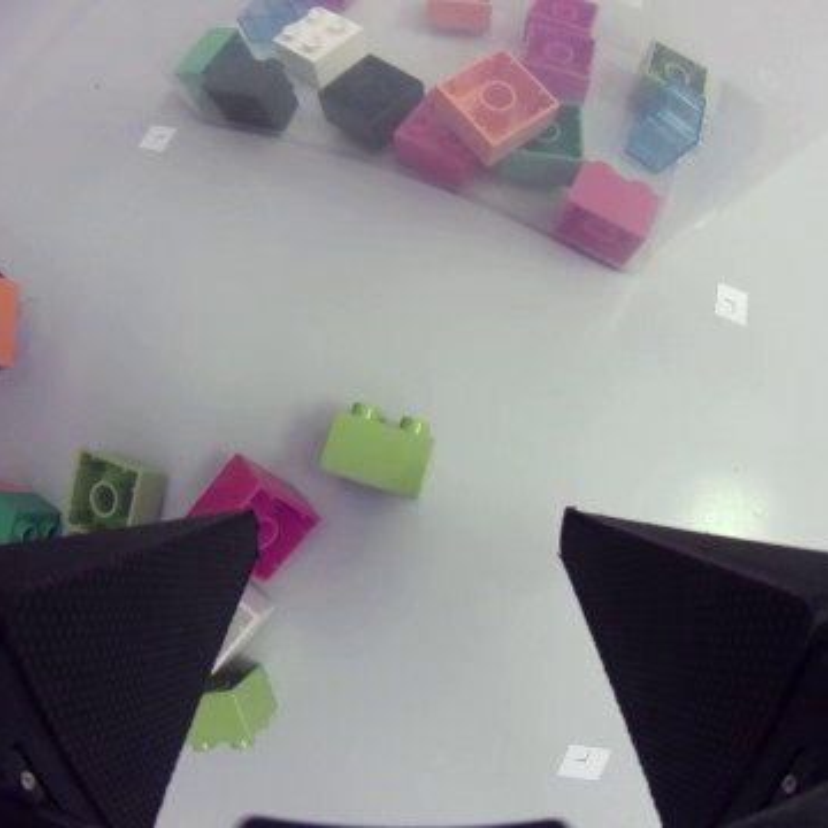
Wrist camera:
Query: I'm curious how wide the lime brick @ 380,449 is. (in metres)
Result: 0.021 m
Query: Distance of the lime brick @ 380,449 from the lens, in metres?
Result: 0.154 m
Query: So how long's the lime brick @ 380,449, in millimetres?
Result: 32 mm
